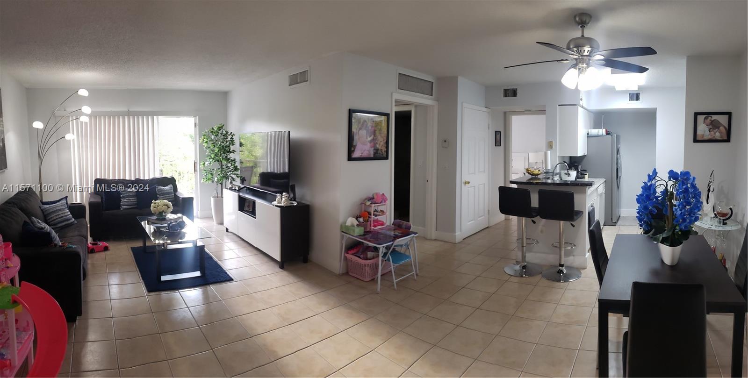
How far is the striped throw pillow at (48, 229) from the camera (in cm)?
357.8
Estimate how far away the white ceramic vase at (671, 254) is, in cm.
237.1
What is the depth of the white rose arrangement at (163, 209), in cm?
486.3
